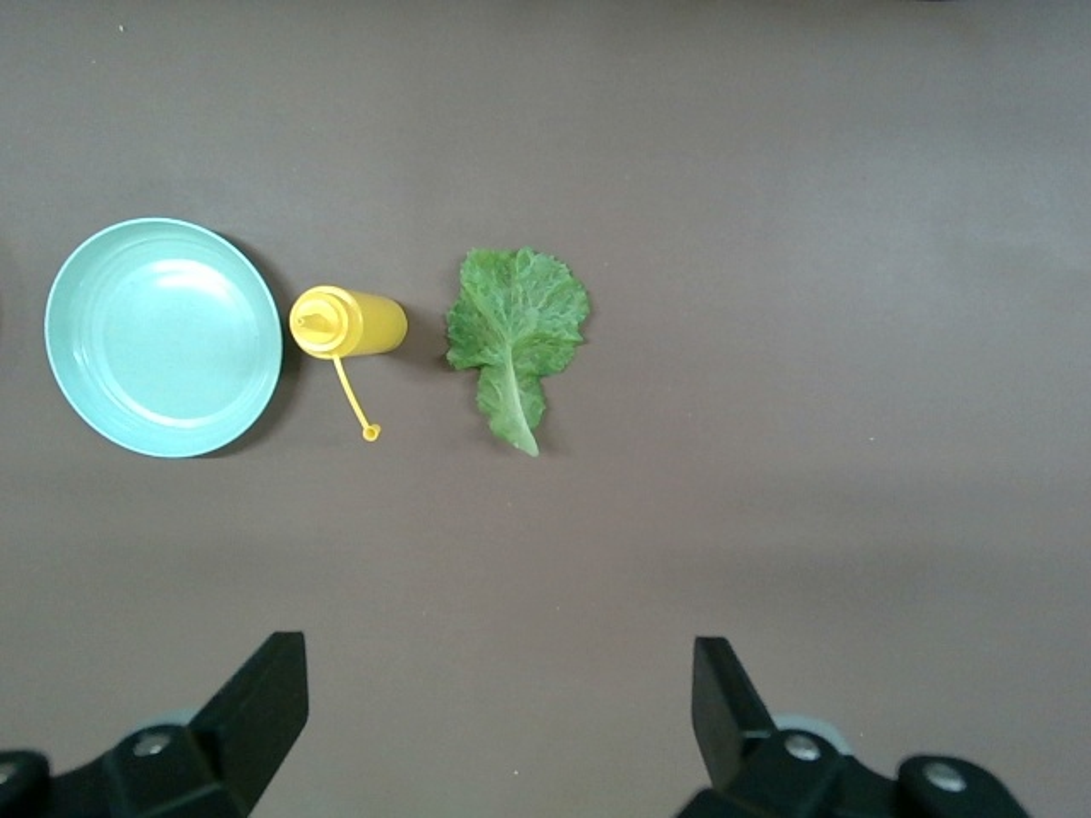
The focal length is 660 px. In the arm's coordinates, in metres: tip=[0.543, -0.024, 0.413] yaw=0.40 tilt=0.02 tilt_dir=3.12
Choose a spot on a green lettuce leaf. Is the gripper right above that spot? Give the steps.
Green lettuce leaf: at (515, 334)
Going straight down, the gripper lands at: (543, 430)
Gap right in the picture: about -0.022 m
Gap up in the picture: about 0.082 m
Picture right, in the arm's axes = (cos(yaw), sin(yaw)) = (cos(0.40), sin(0.40)) = (0.921, 0.389)
Picture up, in the arm's axes = (-sin(yaw), cos(yaw)) = (-0.389, 0.921)
Move = gap right * picture right + gap up * picture up = -0.022 * (0.921, 0.389) + 0.082 * (-0.389, 0.921) = (-0.052, 0.067) m
Target = tip + move = (0.543, -0.024) + (-0.052, 0.067) = (0.491, 0.043) m
Distance to move = sqrt((-0.052)^2 + 0.067^2) = 0.085 m
Lined up (within 0.02 m)? 0.085 >= 0.02, so no
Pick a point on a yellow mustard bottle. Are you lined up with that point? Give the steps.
Yellow mustard bottle: at (350, 324)
Going straight down, the gripper lands at: (543, 430)
Gap right in the picture: about -0.120 m
Gap up in the picture: about 0.089 m
Picture right, in the arm's axes = (cos(yaw), sin(yaw)) = (cos(0.40), sin(0.40)) = (0.921, 0.389)
Picture up, in the arm's axes = (-sin(yaw), cos(yaw)) = (-0.389, 0.921)
Move = gap right * picture right + gap up * picture up = -0.120 * (0.921, 0.389) + 0.089 * (-0.389, 0.921) = (-0.145, 0.035) m
Target = tip + move = (0.543, -0.024) + (-0.145, 0.035) = (0.398, 0.011) m
Distance to move = sqrt((-0.145)^2 + 0.035^2) = 0.149 m
Lined up (within 0.02 m)? 0.149 >= 0.02, so no
